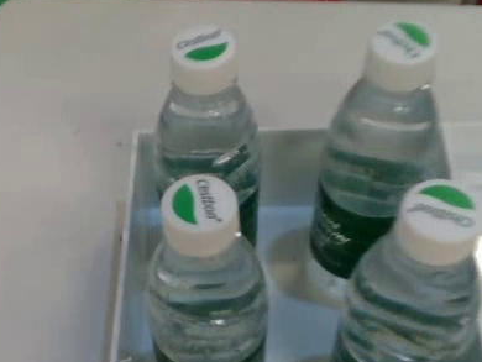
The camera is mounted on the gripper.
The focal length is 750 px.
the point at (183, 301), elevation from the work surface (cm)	14.4
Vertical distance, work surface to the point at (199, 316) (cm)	13.6
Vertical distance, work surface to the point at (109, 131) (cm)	0.0
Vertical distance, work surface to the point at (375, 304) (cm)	13.8
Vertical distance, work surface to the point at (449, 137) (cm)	7.3
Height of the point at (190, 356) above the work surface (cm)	10.6
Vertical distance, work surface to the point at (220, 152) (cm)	14.1
